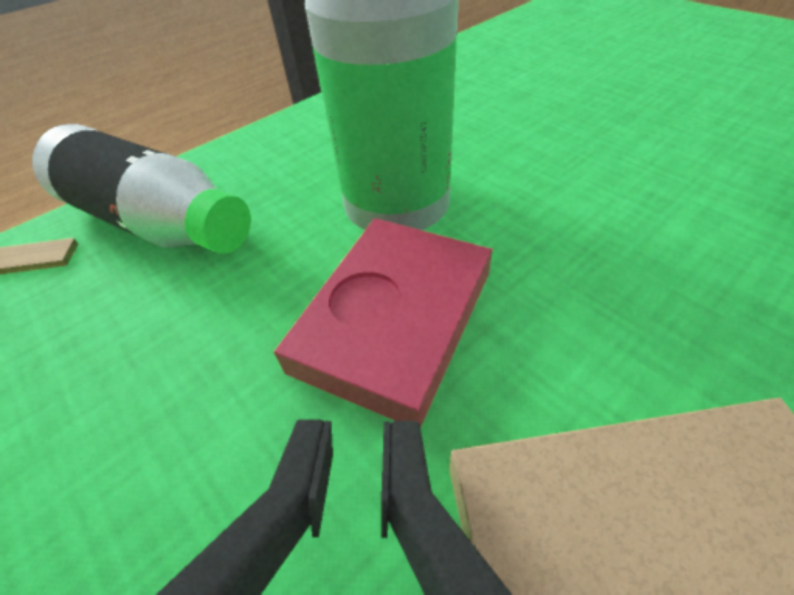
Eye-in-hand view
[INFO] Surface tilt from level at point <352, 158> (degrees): 90 deg
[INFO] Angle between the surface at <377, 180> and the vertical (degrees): 0 deg
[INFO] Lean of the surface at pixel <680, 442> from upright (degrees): 90 deg
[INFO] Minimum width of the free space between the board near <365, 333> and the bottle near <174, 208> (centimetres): 6.1 centimeters
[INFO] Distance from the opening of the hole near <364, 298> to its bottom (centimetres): 0.3 centimeters
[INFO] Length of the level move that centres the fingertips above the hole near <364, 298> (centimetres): 6.7 centimeters
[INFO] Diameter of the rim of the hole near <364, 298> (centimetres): 3.2 centimeters
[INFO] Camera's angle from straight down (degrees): 40 deg
